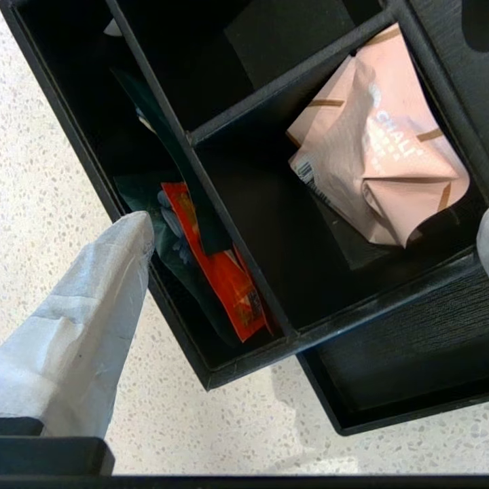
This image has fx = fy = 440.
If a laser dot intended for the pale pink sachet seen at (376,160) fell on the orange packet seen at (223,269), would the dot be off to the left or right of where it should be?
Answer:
left
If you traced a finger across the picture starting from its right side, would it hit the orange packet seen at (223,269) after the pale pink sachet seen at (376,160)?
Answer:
yes
